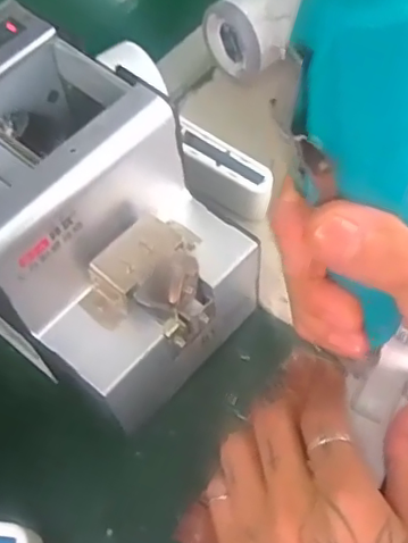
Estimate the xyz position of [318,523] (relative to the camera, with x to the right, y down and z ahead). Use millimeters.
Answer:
(48, 106, 251)

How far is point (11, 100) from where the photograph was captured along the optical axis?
0.359 metres

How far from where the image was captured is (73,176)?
0.307 m

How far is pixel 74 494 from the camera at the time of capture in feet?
1.204

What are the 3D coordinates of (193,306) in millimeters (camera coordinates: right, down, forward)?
(-5, 21, 350)

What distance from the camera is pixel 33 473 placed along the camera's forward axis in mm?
375

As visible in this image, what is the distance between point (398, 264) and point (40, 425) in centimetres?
26.5

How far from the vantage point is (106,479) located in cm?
36.9

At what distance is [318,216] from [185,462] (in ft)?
0.720

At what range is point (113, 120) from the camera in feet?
1.049

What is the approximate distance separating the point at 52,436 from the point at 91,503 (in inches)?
1.95

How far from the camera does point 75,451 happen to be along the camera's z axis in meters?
0.381

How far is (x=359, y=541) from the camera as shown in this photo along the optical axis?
0.798ft

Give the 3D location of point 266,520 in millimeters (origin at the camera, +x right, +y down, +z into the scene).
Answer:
(27, 109, 263)

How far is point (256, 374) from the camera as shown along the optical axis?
0.402m
